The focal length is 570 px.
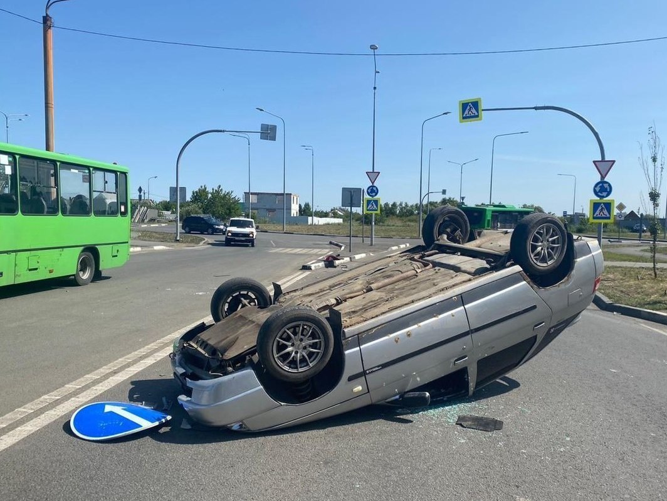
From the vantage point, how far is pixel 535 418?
16.3 feet

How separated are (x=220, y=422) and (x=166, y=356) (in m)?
2.91

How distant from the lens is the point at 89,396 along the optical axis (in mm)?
5416

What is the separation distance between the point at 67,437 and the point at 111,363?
7.51 feet

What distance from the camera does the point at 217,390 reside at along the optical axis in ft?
14.0

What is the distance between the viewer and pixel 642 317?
11.3 meters

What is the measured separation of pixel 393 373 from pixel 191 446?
5.42 ft

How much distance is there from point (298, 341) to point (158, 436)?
132 centimetres

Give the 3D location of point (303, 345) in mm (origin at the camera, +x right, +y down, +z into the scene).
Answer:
(-237, 745, 4479)

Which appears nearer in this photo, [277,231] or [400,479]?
[400,479]

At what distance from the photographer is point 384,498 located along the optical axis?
3513 millimetres

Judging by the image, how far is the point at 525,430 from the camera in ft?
15.3

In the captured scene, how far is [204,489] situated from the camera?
362cm

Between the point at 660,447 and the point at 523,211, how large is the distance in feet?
78.7

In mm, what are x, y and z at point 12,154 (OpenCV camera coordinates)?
(-6515, -1943, 11742)

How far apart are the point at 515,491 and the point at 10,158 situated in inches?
460

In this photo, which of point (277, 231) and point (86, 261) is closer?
point (86, 261)

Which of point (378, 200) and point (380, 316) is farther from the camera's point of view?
point (378, 200)

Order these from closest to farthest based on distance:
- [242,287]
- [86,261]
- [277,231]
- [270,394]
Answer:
[270,394] < [242,287] < [86,261] < [277,231]

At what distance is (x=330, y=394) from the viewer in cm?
450

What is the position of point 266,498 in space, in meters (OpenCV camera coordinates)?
(-0.41, 1.52, 3.52)

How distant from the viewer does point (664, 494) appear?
11.9 feet

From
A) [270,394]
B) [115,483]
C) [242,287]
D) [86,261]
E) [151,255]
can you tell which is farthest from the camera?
[151,255]
